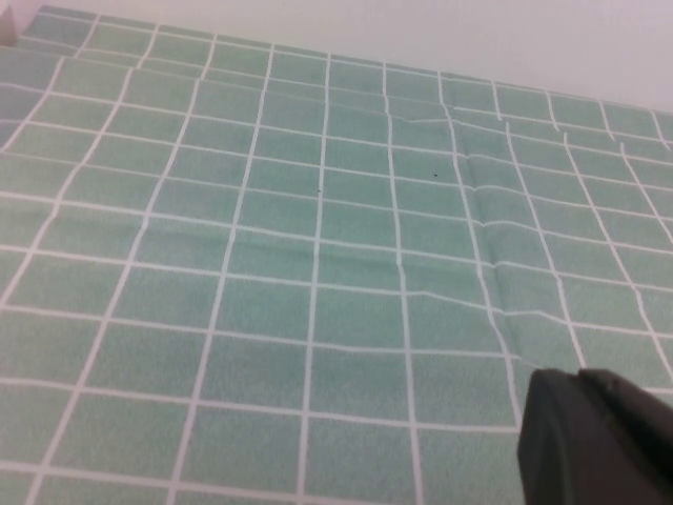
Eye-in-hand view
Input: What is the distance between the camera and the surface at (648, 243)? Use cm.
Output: Approximately 47.6 cm
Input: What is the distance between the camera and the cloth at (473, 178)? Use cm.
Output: Approximately 50.1 cm
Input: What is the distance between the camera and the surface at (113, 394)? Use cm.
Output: Approximately 30.1 cm
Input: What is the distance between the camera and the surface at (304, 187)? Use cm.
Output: Approximately 45.2 cm
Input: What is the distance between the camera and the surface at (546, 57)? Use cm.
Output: Approximately 63.1 cm
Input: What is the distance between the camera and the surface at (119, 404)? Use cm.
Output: Approximately 29.8 cm
